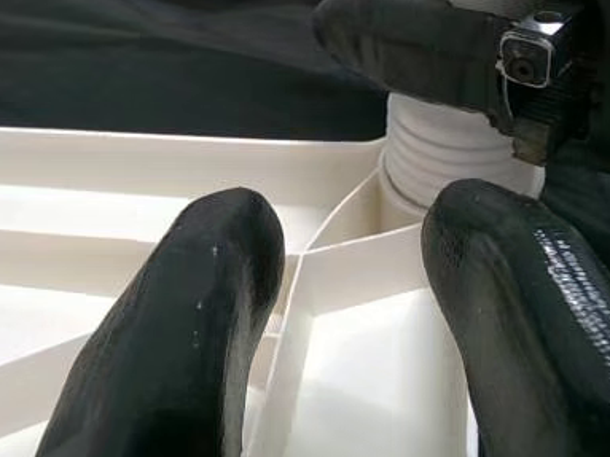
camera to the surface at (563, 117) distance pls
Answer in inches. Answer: Roughly 5.7 in.
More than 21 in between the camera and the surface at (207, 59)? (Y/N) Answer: N.
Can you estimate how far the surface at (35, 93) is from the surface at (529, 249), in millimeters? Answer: Roughly 281 mm.
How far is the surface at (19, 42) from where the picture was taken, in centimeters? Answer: Roughly 33.5 cm.
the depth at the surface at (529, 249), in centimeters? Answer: Roughly 7.1 cm.
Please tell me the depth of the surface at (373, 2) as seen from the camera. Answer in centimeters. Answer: Roughly 16.9 cm.
